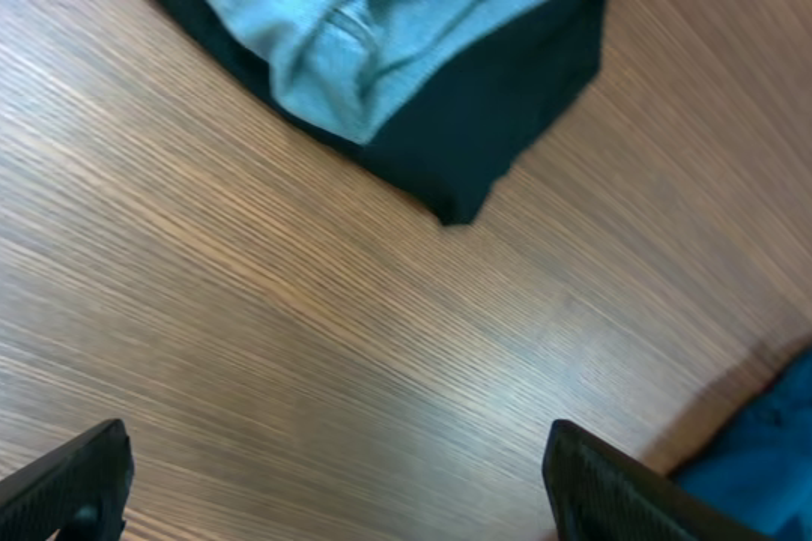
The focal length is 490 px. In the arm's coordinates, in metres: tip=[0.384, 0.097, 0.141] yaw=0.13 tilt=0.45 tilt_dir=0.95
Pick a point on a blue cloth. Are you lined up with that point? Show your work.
Blue cloth: pixel (754, 475)
Spot straight below the gripper: (243, 300)
Offset right in the picture ≈ 0.351 m
Offset up in the picture ≈ -0.141 m
Picture right, in the arm's axes = (cos(yaw), sin(yaw)) = (cos(0.13), sin(0.13)) = (0.992, 0.130)
Picture up, in the arm's axes = (-sin(yaw), cos(yaw)) = (-0.130, 0.992)
Move = offset right * picture right + offset up * picture up = 0.351 * (0.992, 0.130) + (-0.141) * (-0.130, 0.992) = (0.367, -0.094) m
Target = tip + move = (0.384, 0.097) + (0.367, -0.094) = (0.751, 0.003) m
Length of the move = sqrt(0.367^2 + (-0.094)^2) = 0.379 m
Lined up (within 0.02 m)? 0.379 >= 0.02, so no
